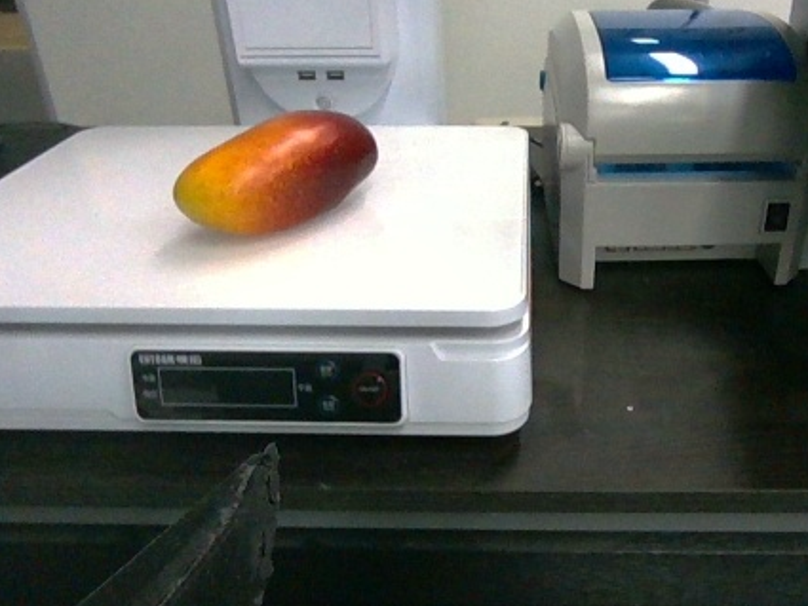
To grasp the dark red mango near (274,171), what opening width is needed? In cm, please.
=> 5.7
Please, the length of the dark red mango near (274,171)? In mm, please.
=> 117
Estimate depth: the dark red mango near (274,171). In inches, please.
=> 16.0
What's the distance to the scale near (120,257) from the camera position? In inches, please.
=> 16.1
